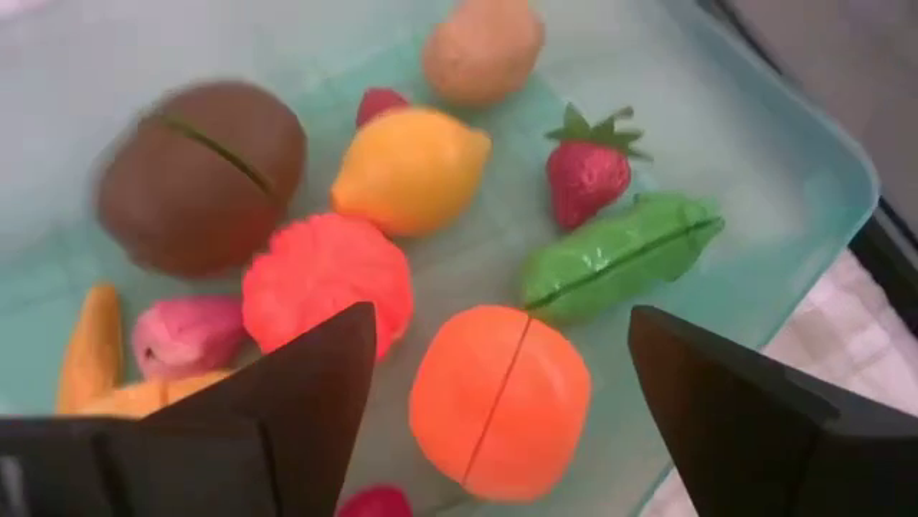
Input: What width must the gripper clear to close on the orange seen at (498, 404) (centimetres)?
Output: 4.5 cm
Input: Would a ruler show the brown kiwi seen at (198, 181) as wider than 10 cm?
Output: No
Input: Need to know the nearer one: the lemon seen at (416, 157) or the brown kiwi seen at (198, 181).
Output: The brown kiwi
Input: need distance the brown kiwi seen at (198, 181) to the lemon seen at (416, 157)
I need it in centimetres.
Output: 6.4 cm
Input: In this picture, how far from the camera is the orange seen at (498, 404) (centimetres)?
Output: 11.6 cm
